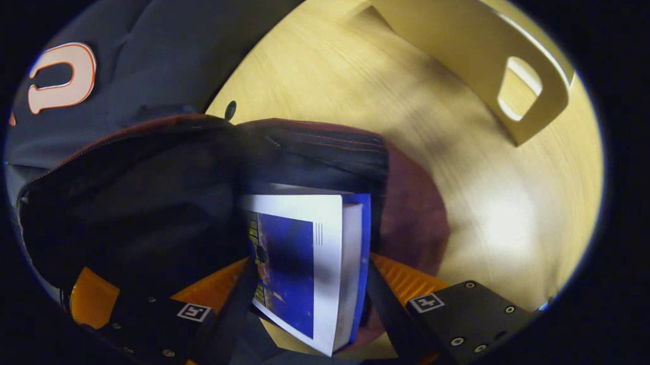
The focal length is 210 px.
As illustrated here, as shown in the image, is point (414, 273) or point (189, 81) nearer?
point (414, 273)

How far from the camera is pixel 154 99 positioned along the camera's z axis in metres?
0.335

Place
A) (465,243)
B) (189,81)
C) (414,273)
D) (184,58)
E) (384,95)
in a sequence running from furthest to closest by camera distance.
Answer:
(189,81) > (184,58) > (384,95) > (465,243) > (414,273)

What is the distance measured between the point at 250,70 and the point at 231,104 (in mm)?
100

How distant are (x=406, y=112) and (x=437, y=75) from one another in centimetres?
6.7

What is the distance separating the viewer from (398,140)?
0.660 feet

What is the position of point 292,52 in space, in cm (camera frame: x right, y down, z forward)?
(-5.0, -26.5, 28.8)

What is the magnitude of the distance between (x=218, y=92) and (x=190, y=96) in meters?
0.081

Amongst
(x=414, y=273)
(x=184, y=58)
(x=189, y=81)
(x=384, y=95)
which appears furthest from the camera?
(x=189, y=81)

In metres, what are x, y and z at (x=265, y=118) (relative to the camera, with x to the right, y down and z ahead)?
(-0.101, -0.127, 0.323)

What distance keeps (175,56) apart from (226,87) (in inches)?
7.03

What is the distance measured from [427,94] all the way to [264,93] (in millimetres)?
280

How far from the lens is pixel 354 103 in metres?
0.229

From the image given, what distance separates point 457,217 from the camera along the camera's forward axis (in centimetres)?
17.1

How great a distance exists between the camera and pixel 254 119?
0.342 metres

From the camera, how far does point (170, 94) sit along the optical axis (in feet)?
1.165

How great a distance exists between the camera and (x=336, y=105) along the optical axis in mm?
243

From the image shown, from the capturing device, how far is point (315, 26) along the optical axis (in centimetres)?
25.9

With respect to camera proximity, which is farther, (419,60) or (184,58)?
(184,58)

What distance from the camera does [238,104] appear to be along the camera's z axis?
378 mm

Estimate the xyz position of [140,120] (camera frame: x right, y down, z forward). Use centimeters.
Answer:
(-51.8, -19.8, 36.6)

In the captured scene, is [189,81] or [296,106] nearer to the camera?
[296,106]

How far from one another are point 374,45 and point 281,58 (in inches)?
7.35
